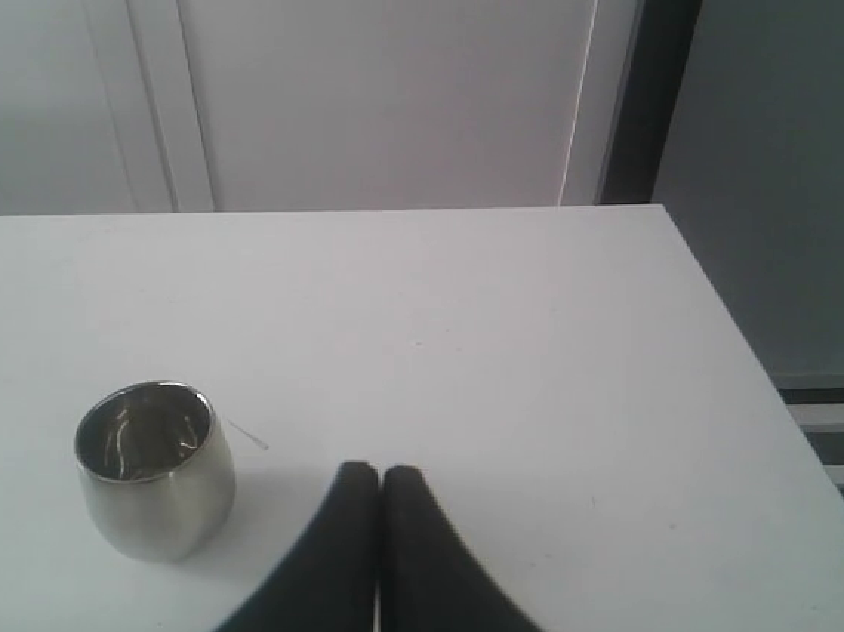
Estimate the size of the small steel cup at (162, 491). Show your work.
Real size ≈ 9.4 cm
Edge pixels: (128, 388), (184, 555)
Size in the image = sqrt((184 - 128)^2 + (555 - 388)^2) = 176 px
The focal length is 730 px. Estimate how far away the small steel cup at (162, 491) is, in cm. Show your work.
Depth = focal length * real size / size in the image = 730 * 9.4 / 176 = 39.0 cm
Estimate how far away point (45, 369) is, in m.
0.53
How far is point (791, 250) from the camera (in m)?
1.10
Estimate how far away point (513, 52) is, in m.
0.98
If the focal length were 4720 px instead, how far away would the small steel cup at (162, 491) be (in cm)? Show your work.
Depth = focal length * real size / size in the image = 4720 * 9.4 / 176 = 252.1 cm
